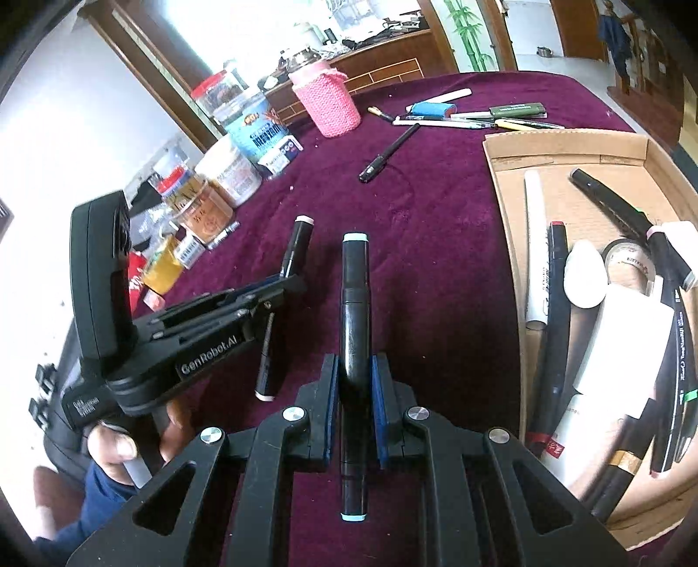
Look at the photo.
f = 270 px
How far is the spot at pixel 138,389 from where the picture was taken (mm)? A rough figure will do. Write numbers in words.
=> ninety-nine millimetres
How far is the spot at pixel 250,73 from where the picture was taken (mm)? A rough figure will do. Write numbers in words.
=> one thousand four millimetres
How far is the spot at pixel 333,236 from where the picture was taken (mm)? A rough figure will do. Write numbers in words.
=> three hundred twenty-three millimetres
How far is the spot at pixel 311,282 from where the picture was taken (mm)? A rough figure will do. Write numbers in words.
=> two hundred ninety-seven millimetres
